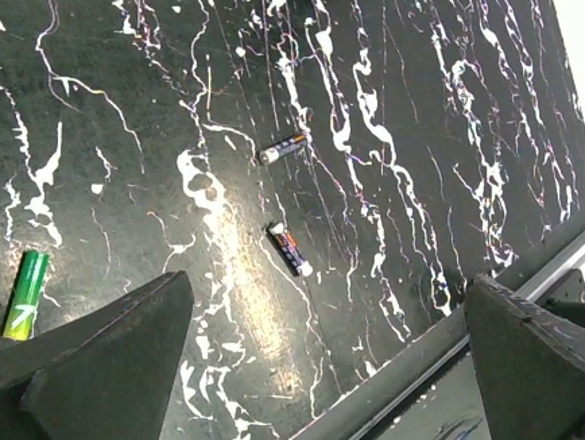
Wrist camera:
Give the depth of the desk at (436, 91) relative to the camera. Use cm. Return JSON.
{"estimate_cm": 48.5}
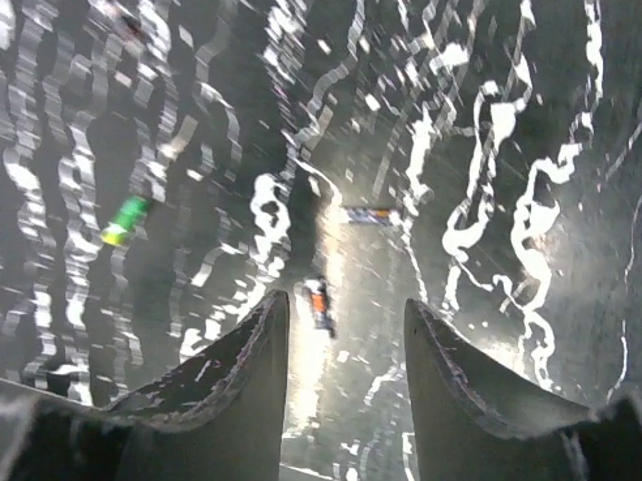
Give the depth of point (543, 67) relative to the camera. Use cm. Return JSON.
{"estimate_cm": 28.4}
